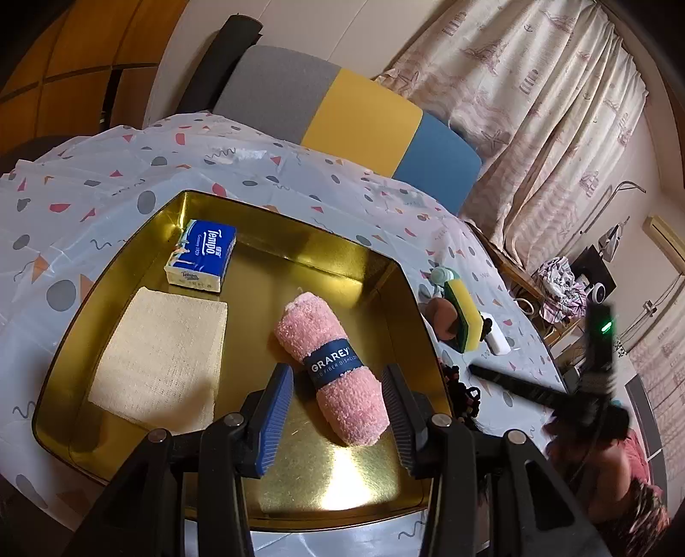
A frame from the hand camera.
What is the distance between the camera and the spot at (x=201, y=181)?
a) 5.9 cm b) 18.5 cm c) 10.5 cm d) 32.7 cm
d
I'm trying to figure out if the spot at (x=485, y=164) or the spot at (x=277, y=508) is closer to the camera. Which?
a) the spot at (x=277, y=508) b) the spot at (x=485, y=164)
a
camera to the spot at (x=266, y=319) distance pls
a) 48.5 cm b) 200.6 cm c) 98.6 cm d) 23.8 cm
d
